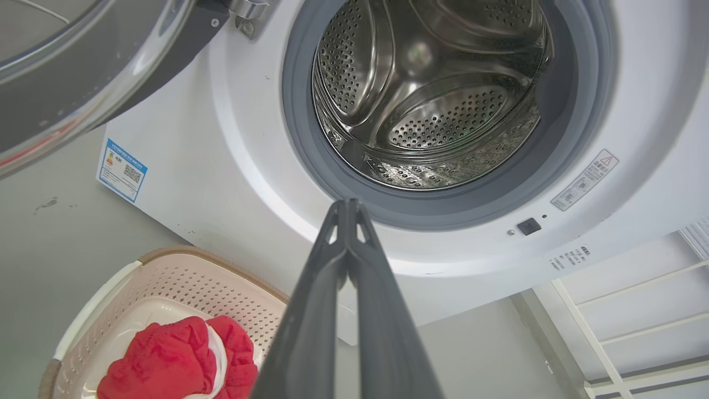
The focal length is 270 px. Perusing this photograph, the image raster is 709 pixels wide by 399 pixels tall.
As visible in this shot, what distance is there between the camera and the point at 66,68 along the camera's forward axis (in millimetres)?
150

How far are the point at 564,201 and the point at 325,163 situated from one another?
30.6 cm

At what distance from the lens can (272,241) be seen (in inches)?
17.82

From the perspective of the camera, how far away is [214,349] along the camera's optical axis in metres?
0.38

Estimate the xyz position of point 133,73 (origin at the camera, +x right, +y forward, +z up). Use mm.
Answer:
(-109, 131, 58)

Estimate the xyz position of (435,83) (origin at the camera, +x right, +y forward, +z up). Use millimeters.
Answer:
(195, 645, 256)

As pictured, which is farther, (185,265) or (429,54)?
(429,54)

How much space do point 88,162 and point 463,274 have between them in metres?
0.67

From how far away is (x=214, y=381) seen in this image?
356 millimetres

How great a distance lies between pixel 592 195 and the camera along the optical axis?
321 millimetres

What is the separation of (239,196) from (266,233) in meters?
0.08

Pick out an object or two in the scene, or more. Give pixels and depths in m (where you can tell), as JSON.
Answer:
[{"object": "open black-framed glass door", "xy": [83, 71]}, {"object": "white rack", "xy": [637, 310], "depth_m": 1.539}, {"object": "cream basket", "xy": [183, 283], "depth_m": 0.427}, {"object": "white washing machine", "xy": [222, 183], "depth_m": 0.398}]

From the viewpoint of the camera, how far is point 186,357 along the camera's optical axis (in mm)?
349

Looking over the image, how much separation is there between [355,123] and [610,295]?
1.96 meters

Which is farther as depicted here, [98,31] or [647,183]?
[647,183]

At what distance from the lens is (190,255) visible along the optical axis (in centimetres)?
38.5

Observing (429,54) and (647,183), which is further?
(429,54)

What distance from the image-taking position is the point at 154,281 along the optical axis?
0.40 meters
